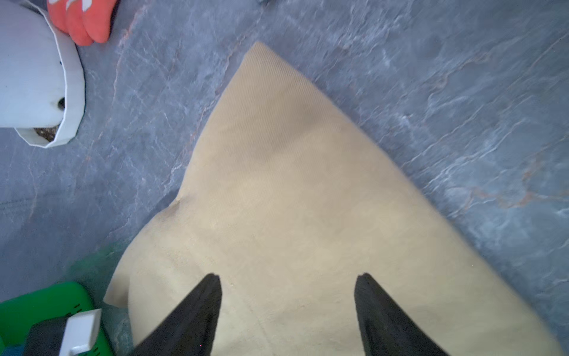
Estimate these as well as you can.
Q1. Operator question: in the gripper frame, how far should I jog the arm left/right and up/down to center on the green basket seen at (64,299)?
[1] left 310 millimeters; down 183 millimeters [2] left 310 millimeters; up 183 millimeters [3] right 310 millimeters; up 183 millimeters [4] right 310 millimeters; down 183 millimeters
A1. 1

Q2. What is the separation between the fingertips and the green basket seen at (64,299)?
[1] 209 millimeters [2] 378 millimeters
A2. 2

